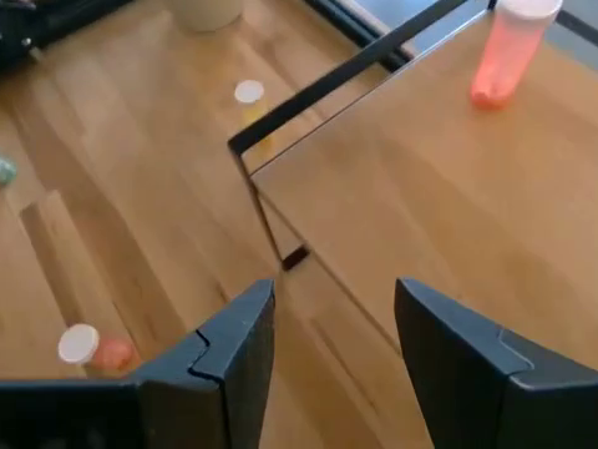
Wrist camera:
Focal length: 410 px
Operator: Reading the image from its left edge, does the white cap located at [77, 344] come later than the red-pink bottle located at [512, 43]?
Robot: no
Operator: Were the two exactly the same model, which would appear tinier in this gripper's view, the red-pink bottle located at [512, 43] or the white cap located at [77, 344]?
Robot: the white cap
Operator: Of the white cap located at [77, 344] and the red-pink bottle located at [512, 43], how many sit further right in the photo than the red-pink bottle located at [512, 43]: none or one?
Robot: none
